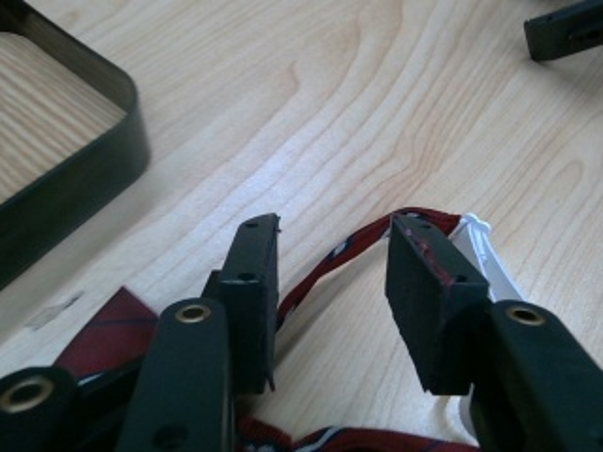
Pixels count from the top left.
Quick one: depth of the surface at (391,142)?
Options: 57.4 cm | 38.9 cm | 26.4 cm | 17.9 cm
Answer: 17.9 cm
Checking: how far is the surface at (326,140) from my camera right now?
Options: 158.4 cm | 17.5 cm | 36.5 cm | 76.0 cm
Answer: 17.5 cm
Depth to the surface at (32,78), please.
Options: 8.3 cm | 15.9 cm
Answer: 15.9 cm
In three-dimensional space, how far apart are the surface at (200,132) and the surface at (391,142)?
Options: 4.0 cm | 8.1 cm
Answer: 8.1 cm
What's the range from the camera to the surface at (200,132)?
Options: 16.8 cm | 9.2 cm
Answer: 16.8 cm
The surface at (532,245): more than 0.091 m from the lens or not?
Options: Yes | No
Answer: Yes
